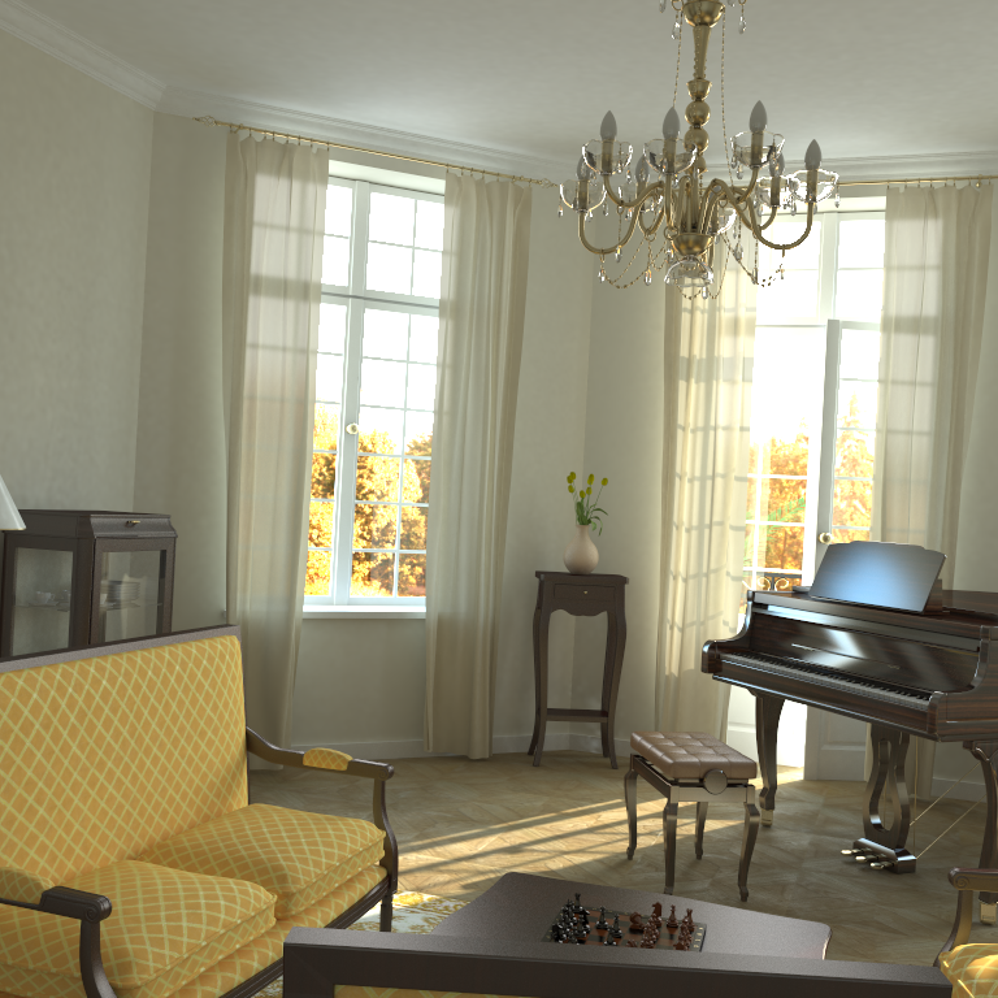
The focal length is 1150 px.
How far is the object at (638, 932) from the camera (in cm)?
273.1
